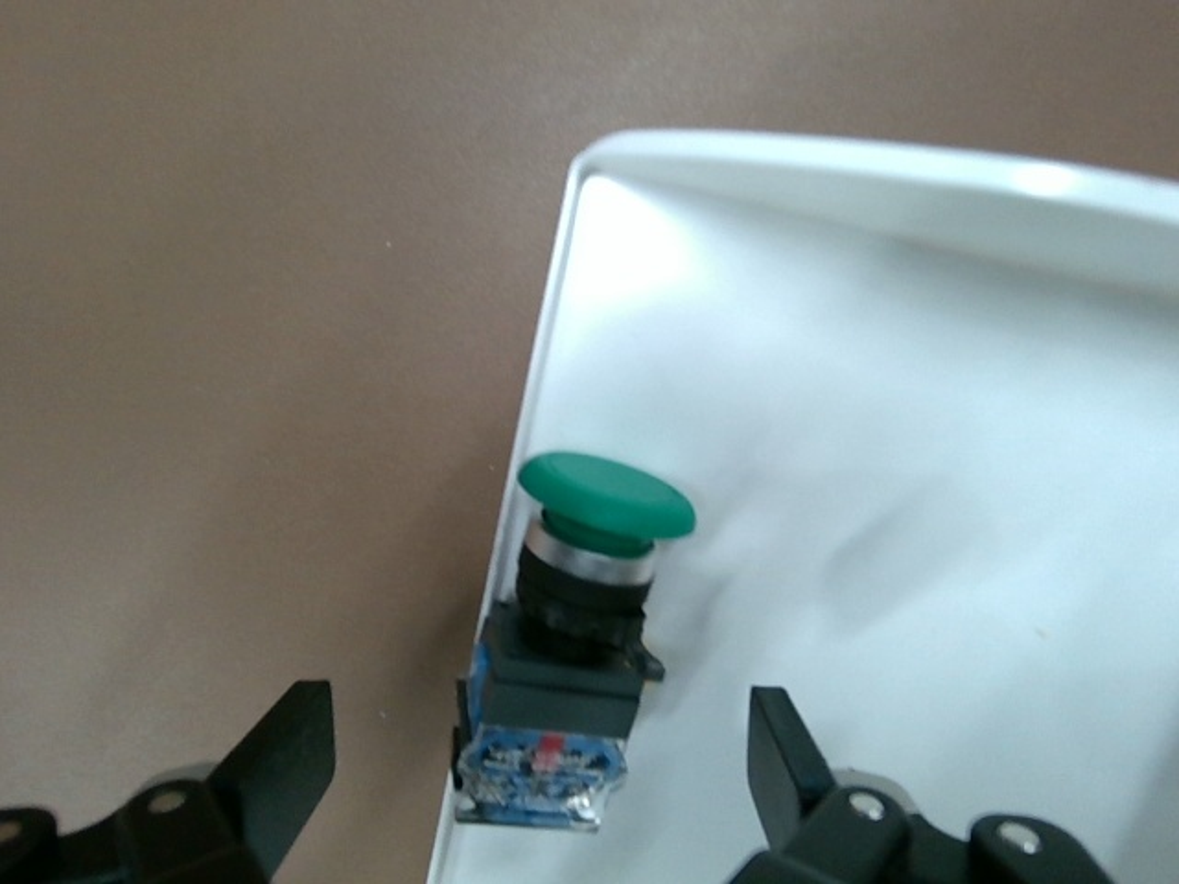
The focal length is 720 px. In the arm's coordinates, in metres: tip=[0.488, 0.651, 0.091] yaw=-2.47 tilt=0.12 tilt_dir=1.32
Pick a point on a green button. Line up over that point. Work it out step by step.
Green button: pixel (570, 636)
Going straight down, the gripper lands at: (547, 704)
Error right in the image ≈ 0.005 m
Error up in the image ≈ 0.016 m
Image right, in the arm's axes = (cos(yaw), sin(yaw)) = (cos(-2.47), sin(-2.47)) = (-0.783, -0.622)
Image up, in the arm's axes = (-sin(yaw), cos(yaw)) = (0.622, -0.783)
Move = error right × image right + error up × image up = 0.005 × (-0.783, -0.622) + 0.016 × (0.622, -0.783) = (0.006, -0.016) m
Target = tip + move = (0.488, 0.651) + (0.006, -0.016) = (0.494, 0.635) m
Length of the move = √(0.006² + (-0.016)²) = 0.017 m
Lined up to begin with (within 0.02 m)? 0.017 < 0.02, so yes
